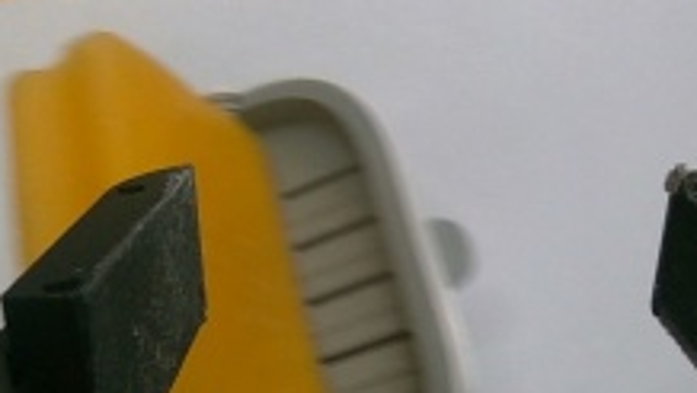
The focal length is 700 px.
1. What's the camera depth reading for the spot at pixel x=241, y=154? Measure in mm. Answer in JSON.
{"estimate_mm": 204}
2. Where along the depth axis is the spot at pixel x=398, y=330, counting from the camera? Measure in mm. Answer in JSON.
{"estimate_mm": 184}
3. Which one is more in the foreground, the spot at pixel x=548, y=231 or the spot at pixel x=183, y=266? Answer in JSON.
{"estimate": "spot at pixel x=183, y=266"}
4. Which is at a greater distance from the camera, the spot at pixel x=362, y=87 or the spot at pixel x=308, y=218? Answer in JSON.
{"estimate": "spot at pixel x=362, y=87"}
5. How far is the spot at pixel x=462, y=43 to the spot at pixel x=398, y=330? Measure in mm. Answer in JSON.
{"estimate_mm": 140}
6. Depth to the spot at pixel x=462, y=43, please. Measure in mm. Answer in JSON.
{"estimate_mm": 280}
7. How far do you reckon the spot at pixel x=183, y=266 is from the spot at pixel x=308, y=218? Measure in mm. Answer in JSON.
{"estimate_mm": 100}
